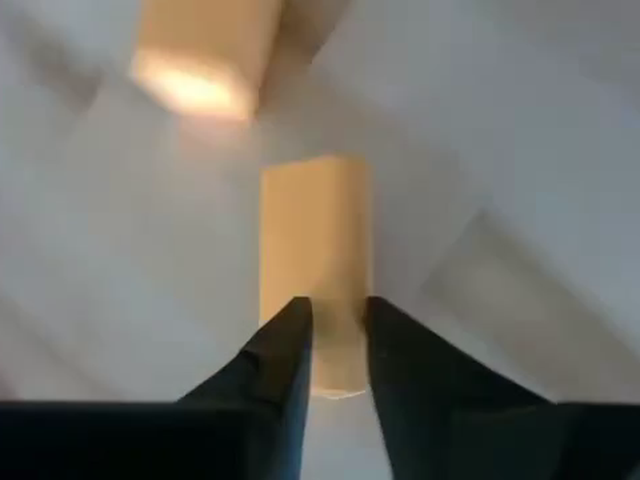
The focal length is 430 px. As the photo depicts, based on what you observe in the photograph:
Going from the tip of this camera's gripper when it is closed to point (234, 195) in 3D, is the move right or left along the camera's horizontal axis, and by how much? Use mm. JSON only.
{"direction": "left", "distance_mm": 34}

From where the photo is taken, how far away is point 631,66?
128 millimetres

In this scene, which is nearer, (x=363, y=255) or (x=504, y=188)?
(x=363, y=255)

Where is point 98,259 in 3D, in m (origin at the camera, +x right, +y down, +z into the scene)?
(-0.076, 0.007, 0.145)

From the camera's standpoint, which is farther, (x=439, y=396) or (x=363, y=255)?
(x=363, y=255)

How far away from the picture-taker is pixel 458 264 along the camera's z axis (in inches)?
5.10

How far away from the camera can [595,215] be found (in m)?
0.126

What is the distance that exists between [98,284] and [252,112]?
0.257 feet

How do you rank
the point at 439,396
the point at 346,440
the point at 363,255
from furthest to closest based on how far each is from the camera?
the point at 346,440, the point at 363,255, the point at 439,396

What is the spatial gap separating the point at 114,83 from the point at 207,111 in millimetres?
38

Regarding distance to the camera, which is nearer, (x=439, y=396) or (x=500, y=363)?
(x=439, y=396)

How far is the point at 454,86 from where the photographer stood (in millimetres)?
134

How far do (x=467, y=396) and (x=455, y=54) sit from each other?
11.1 centimetres

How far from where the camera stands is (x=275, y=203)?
0.118 meters

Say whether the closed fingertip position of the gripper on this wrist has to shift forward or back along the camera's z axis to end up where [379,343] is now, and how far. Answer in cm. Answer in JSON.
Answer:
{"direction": "back", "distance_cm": 2.2}

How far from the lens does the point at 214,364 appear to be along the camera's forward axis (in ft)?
0.447

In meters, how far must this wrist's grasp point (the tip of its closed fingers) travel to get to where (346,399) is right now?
0.035

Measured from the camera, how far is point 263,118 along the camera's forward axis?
0.141m

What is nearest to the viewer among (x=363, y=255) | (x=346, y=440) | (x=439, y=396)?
(x=439, y=396)

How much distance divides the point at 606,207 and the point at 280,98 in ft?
0.338

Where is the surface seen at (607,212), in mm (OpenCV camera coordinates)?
(82, -8, 126)

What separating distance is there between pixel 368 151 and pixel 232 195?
0.150 feet

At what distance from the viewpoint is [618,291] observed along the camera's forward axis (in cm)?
12.3

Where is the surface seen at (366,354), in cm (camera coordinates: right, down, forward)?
(1.1, 2.6, 10.1)

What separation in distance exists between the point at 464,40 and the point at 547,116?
0.112ft

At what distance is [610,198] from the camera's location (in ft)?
0.413

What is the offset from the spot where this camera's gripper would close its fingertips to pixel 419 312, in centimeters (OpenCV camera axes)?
(2.3, 0.2, 2.0)
